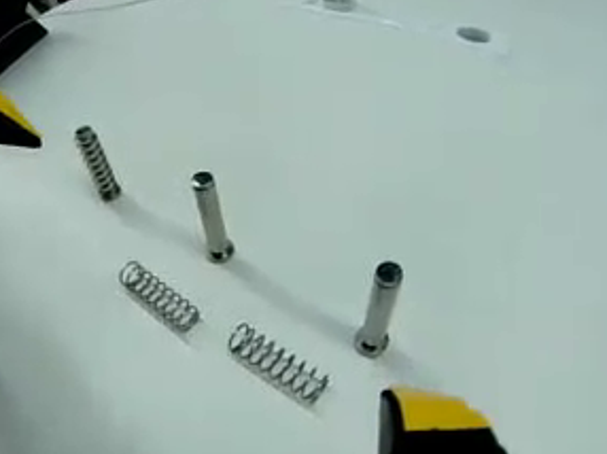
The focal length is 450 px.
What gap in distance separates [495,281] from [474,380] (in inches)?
2.43

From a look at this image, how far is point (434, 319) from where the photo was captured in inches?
8.90

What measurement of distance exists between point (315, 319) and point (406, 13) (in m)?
0.416

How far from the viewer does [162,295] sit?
23.2cm

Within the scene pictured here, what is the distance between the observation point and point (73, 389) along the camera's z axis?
7.74 inches

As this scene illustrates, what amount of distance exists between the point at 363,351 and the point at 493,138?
7.98 inches

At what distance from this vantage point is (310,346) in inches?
8.60

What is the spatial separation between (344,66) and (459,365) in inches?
11.61

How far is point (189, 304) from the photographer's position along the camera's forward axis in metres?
0.230

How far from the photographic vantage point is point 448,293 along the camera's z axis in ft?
0.775

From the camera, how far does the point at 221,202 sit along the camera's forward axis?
0.947 ft

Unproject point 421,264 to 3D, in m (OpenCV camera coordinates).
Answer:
(0.068, 0.022, 0.251)

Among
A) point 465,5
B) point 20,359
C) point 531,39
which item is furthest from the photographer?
point 465,5

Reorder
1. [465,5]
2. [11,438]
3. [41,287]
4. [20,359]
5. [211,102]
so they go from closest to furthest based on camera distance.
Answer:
1. [11,438]
2. [20,359]
3. [41,287]
4. [211,102]
5. [465,5]

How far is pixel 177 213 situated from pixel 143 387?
4.78 inches

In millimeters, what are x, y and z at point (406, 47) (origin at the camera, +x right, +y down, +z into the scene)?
(115, -177, 429)

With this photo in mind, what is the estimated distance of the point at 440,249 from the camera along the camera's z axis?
257 millimetres

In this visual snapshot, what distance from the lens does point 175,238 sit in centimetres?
26.8

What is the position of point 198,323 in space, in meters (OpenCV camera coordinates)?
(-0.053, 0.051, 0.227)

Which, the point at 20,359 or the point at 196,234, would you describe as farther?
the point at 196,234

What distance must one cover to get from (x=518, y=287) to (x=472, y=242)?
4.1 centimetres

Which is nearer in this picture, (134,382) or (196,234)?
(134,382)

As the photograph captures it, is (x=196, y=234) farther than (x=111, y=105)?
No
